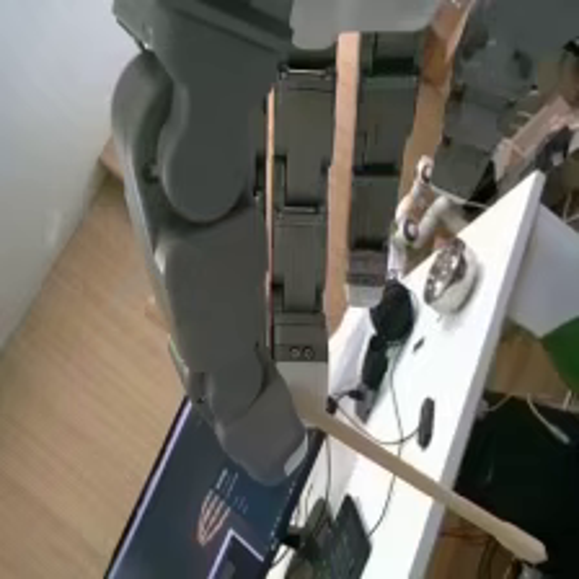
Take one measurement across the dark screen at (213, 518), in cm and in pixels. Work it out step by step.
Real span ~ 31.5 cm
Edges: (145, 488), (272, 545)
Span in the image = sqrt((272 - 145)**2 + (545 - 488)**2) = 139 px
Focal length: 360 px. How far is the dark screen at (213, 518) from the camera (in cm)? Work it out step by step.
Distance from the camera = focal length * real span / span in the image = 360 * 31.5 / 139 = 81.6 cm
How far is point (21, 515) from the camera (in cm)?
223.9
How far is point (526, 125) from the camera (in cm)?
195.9
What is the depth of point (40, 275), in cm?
244.2
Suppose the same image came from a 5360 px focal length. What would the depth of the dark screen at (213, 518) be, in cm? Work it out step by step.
Distance from the camera = focal length * real span / span in the image = 5360 * 31.5 / 139 = 1214.7 cm
